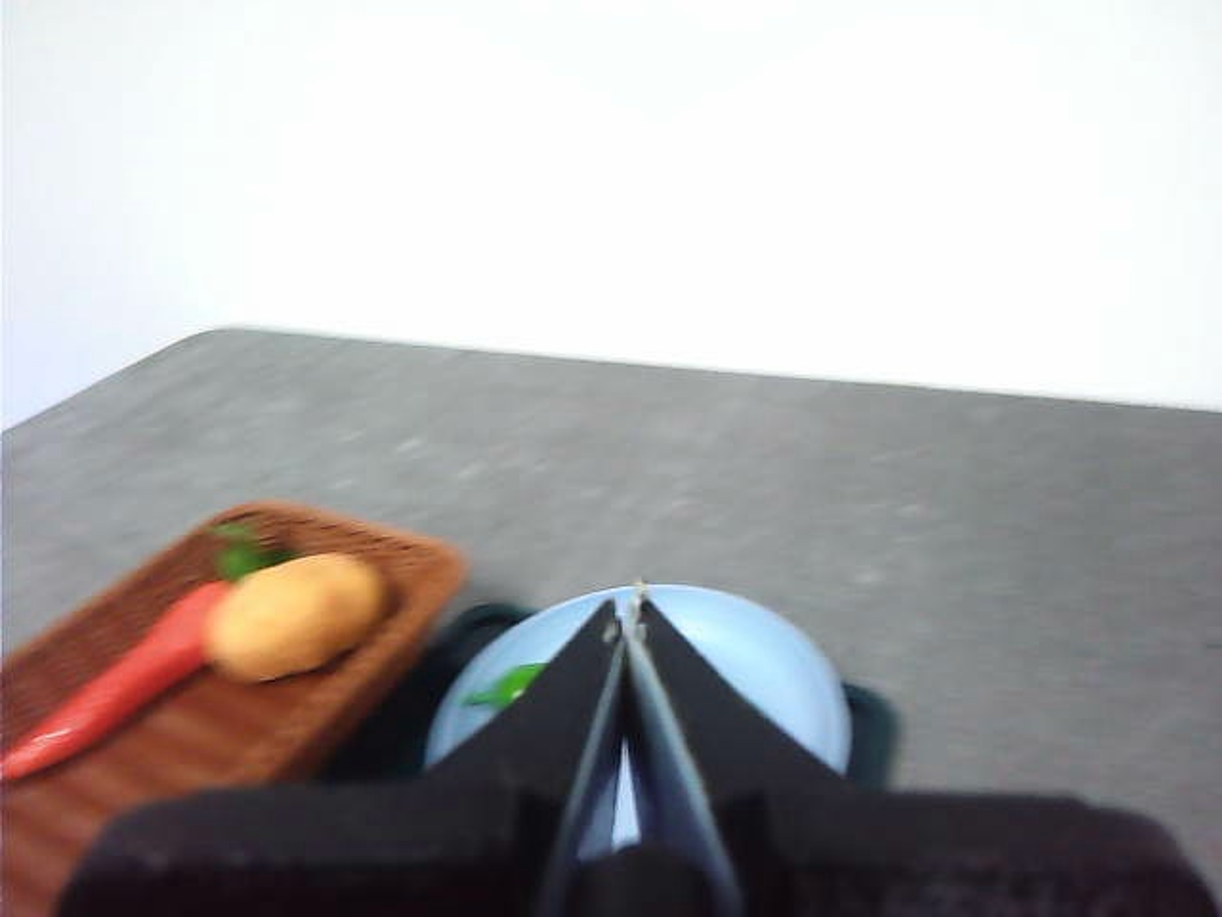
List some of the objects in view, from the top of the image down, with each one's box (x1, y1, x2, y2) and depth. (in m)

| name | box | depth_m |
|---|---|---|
| brown tray | [0, 502, 466, 917] | 0.466 |
| green vegetable | [212, 523, 294, 581] | 0.549 |
| yellow potato | [204, 554, 386, 682] | 0.469 |
| red chili pepper | [0, 581, 233, 781] | 0.486 |
| light blue plate | [426, 585, 852, 774] | 0.469 |
| black tray | [317, 604, 899, 787] | 0.461 |

